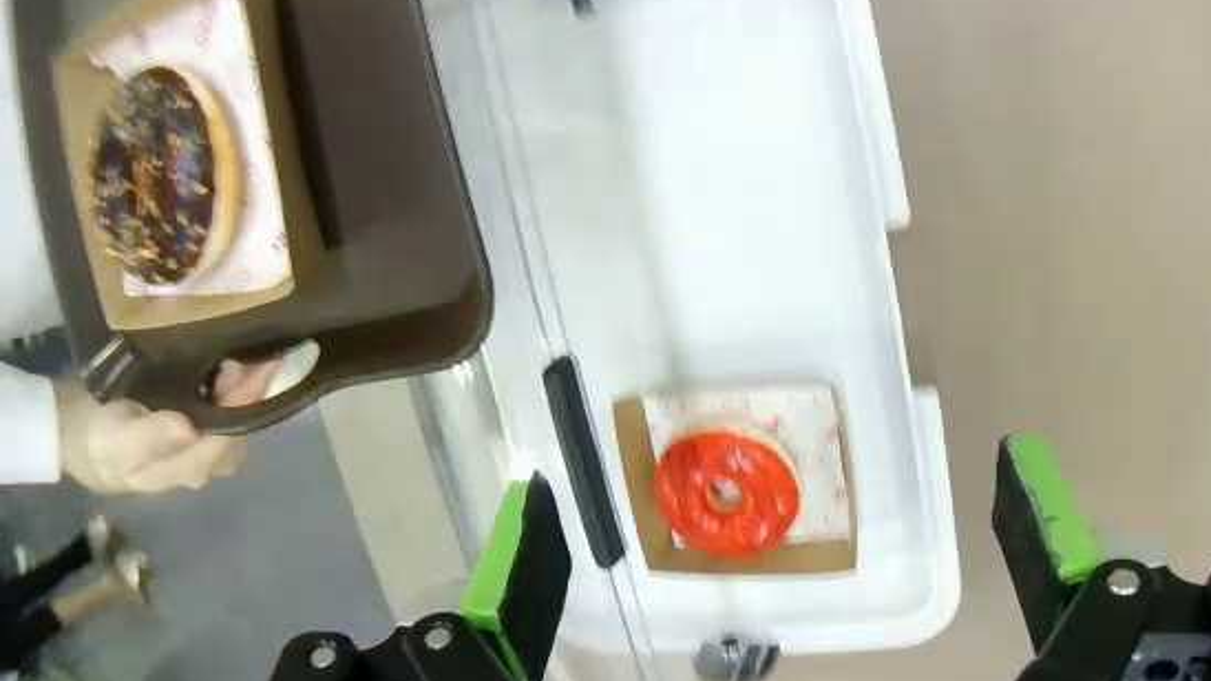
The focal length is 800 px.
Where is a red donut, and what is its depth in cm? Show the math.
Pixel: (723, 485)
Endpoints: (657, 491), (798, 491)
Apparent size = 798 - 657 = 141 px
Physical size ~ 9.0 cm
Distance from the camera = focal length * physical size / apparent size = 800 * 9.0 / 141 = 51.1 cm
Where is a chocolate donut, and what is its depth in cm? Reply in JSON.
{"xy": [164, 166], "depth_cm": 26.9}
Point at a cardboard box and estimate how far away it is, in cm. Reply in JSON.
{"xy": [85, 87], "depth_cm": 27.9}
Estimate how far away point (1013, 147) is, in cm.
43.5
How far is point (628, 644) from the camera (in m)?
0.551
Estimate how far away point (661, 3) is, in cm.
45.9
